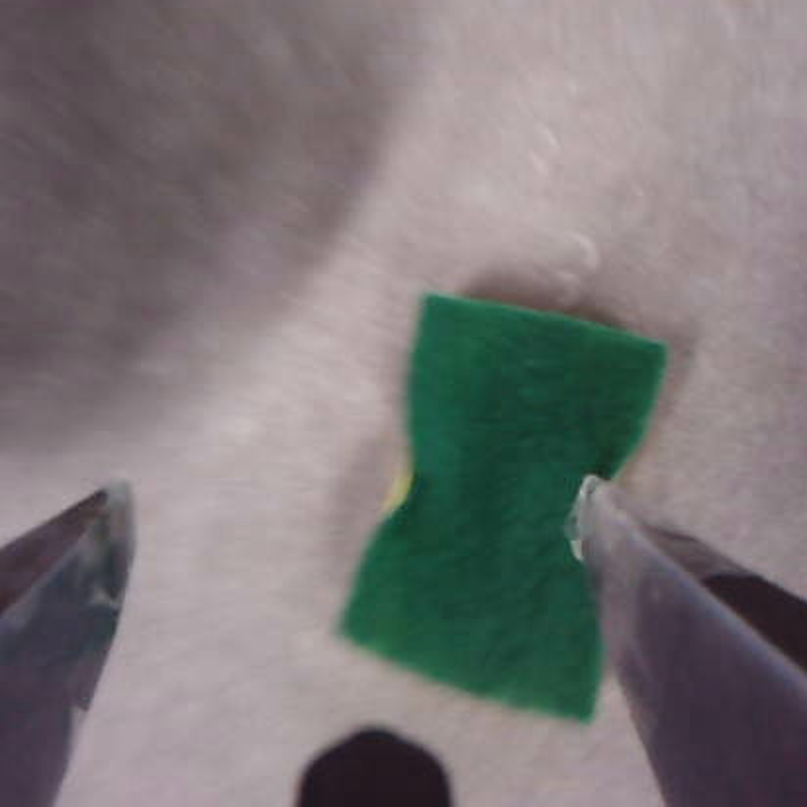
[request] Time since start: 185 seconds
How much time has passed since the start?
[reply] 185 seconds have passed since the start.
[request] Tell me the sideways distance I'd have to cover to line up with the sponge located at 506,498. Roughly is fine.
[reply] right: 39 mm
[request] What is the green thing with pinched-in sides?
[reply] A scouring sponge
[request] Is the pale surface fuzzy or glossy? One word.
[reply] Fuzzy
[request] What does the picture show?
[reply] A green scouring sponge lies on a pale, soft-looking surface between the two tips of a gripper.
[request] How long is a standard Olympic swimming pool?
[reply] 50 metres
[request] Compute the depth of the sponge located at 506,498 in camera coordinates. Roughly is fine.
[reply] 233 mm
